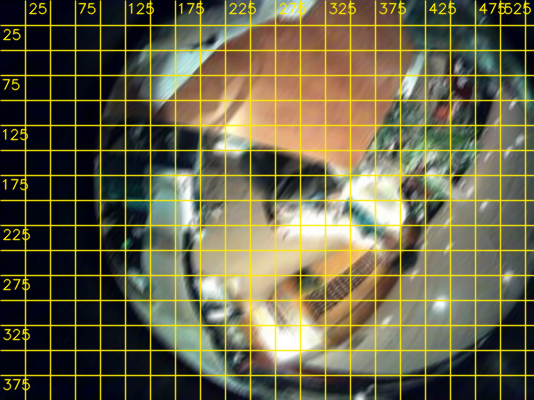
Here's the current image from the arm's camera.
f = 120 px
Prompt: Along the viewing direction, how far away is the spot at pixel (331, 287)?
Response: Roughly 3.38 metres

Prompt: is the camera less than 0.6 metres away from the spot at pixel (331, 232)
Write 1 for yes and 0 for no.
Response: 0

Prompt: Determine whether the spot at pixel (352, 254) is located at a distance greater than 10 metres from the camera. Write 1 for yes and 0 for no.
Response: 0

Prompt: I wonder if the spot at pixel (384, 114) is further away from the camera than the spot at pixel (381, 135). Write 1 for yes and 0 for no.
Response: 0

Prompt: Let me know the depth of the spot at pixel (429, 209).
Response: Roughly 4.83 metres

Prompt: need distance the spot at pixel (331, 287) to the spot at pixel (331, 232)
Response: Roughly 4.32 metres

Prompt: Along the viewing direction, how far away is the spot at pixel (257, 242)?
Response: Roughly 1.56 metres

